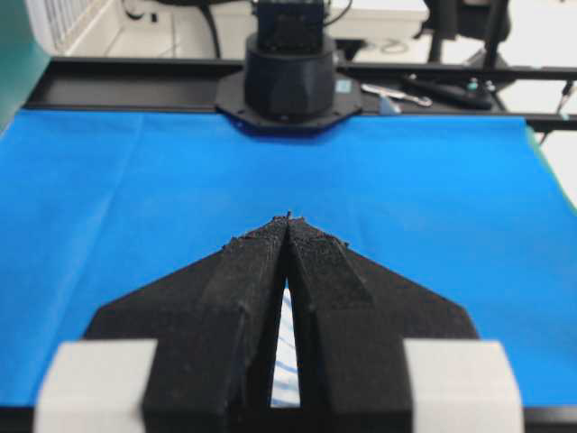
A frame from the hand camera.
The scene depth at point (69, 226) is 60cm.
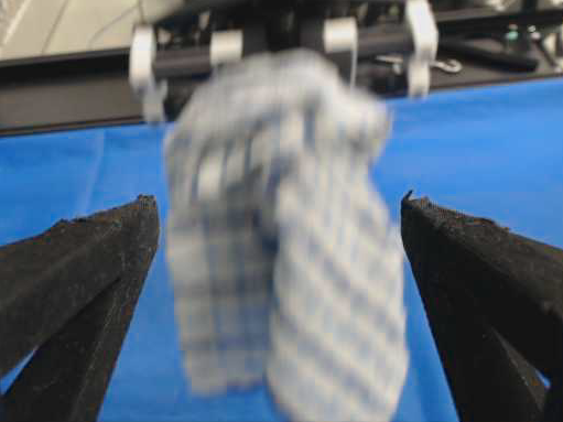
The scene depth at point (556, 165) is 66cm.
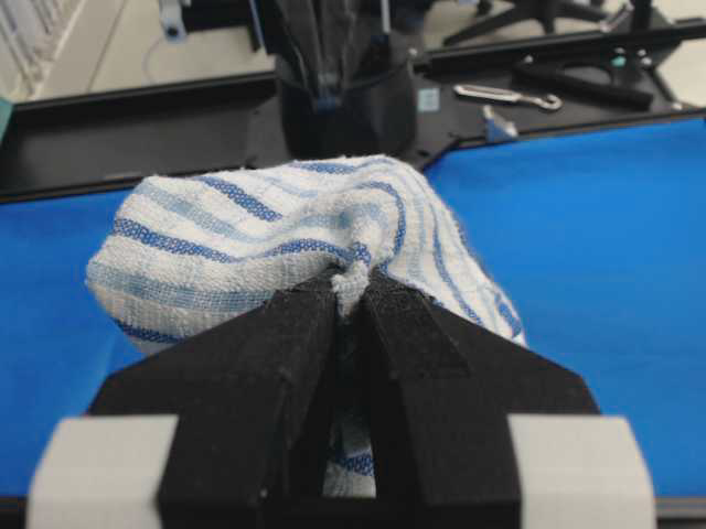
The scene depth at point (113, 371) is 10cm.
